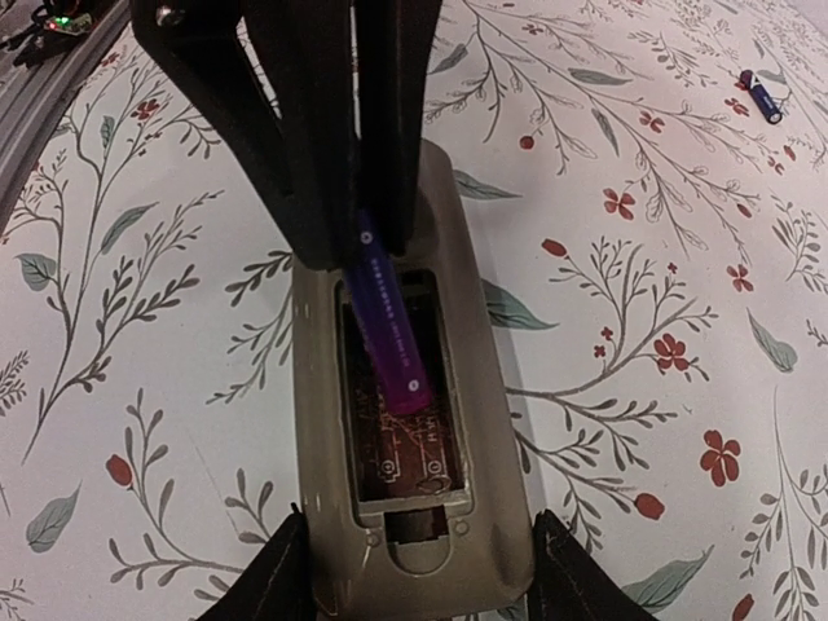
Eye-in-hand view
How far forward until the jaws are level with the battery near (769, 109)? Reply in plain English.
Around 14.5 centimeters forward.
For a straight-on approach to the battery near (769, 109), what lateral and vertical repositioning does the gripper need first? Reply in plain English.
About 20.0 centimeters to the right and 11.4 centimeters up.
